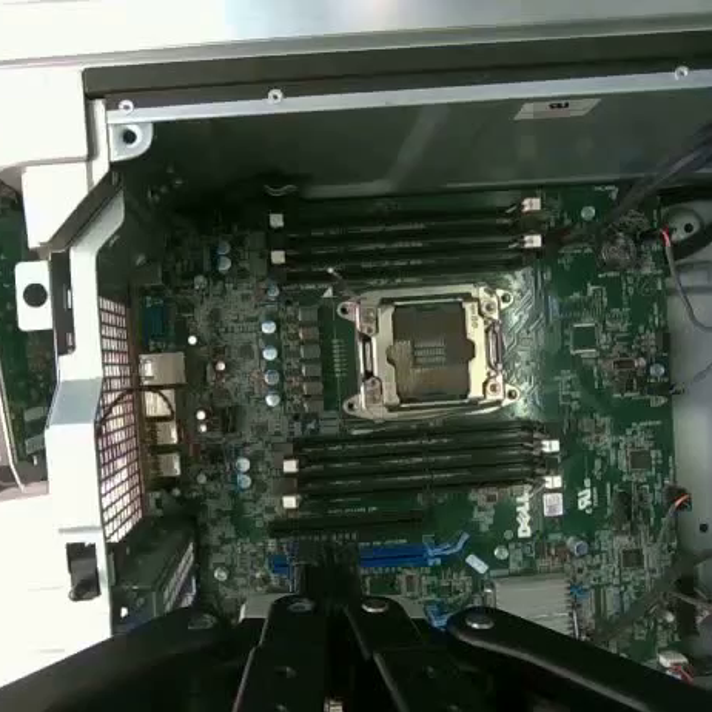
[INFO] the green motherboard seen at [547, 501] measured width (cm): 28.7
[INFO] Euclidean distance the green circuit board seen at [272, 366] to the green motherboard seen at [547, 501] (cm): 18.1
